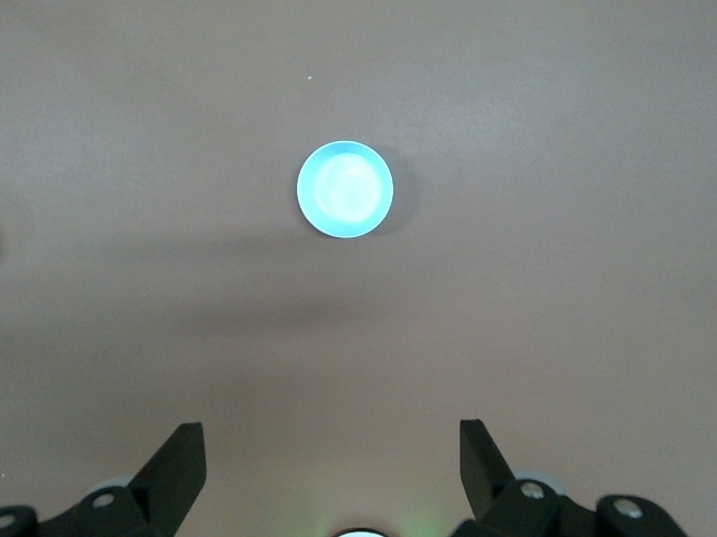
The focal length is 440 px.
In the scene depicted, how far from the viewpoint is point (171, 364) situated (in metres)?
0.652

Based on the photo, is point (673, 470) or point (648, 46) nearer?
point (648, 46)

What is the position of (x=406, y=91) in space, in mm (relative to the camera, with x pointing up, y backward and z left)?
(227, -548, -57)

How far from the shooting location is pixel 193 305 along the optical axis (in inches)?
24.78

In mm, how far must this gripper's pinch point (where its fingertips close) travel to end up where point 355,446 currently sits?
548

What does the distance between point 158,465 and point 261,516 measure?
2.278 feet

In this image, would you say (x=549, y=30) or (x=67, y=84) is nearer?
(x=549, y=30)

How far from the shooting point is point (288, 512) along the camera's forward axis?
2.309 feet

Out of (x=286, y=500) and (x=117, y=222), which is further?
(x=286, y=500)

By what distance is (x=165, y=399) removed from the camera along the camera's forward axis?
667mm

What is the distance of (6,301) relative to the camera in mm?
641

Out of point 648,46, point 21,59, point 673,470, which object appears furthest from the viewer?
point 673,470

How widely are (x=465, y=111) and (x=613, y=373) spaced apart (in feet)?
1.393

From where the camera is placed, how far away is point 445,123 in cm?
55.4

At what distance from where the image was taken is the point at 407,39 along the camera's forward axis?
1.751ft

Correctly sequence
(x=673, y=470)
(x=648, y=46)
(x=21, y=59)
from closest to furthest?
(x=648, y=46) < (x=21, y=59) < (x=673, y=470)

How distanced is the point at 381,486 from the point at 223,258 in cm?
43.0

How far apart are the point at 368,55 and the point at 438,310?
34.9 centimetres

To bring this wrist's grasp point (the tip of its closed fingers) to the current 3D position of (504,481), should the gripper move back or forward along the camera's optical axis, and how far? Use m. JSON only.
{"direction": "back", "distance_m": 0.051}

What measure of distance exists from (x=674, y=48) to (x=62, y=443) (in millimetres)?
1037

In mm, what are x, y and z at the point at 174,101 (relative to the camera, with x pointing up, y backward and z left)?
(222, -565, 246)

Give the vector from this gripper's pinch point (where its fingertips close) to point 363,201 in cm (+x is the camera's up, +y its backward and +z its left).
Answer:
(15.1, -41.8, -1.4)

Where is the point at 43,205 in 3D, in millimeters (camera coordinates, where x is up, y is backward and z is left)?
(92, -606, 450)

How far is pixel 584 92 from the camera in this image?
0.536m

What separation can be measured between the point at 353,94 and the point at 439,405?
455 millimetres

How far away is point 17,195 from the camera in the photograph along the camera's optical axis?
0.604 meters

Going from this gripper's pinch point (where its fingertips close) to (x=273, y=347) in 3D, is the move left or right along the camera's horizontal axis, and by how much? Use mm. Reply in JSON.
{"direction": "left", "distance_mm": 118}
